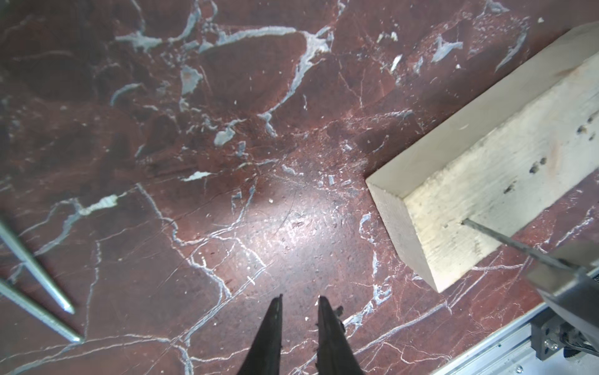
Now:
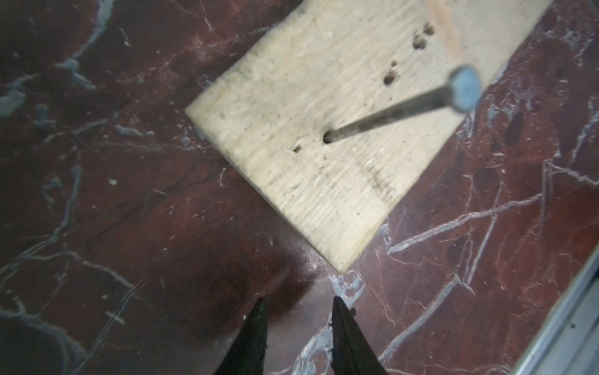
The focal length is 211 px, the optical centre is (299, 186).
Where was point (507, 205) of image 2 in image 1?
[497, 266]
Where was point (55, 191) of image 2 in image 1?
[237, 200]
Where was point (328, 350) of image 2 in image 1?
[357, 324]
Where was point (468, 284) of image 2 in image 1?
[450, 308]
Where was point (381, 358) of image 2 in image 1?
[383, 336]
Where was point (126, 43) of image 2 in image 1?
[304, 107]
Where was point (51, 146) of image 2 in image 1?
[242, 170]
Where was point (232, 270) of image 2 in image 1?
[321, 268]
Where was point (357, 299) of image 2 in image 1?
[383, 301]
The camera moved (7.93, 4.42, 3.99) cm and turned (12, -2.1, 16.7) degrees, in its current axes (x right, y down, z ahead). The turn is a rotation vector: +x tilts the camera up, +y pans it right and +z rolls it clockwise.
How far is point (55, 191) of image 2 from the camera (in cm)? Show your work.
In image 1: (237, 200)
Lens distortion: small
Without the rotation = (237, 200) rotated by (-12, 2.1, -16.7) degrees = (256, 262)
Shift in x = 256 − 55 = 201 px
Pixels from centre = 256 − 299 = -43 px
Depth = (focal length × move right − pixels from centre × move ahead) / shift = (211 × 7.93 − (-43) × 3.99) / 201 = (1673.23 − (-171.57)) / 201 = 1844.8 / 201 = 9.2 cm
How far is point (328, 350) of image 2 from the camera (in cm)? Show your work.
In image 1: (357, 324)
Lens distortion: small, but non-square pixels can throw off triangulation
Depth by eye ≈ 12.3 cm
